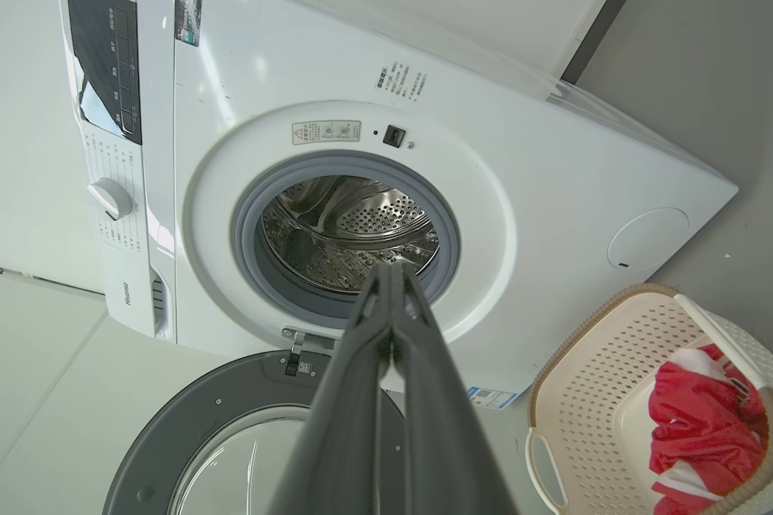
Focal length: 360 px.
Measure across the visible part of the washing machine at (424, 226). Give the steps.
Real size ≈ 91.1 cm
Opposite edges: (100, 257), (729, 198)
Size in pixels = √((729 - 100)² + (257 - 198)²) = 632 px
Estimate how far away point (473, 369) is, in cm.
70.8
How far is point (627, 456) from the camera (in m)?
0.53
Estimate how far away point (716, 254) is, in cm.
49.0
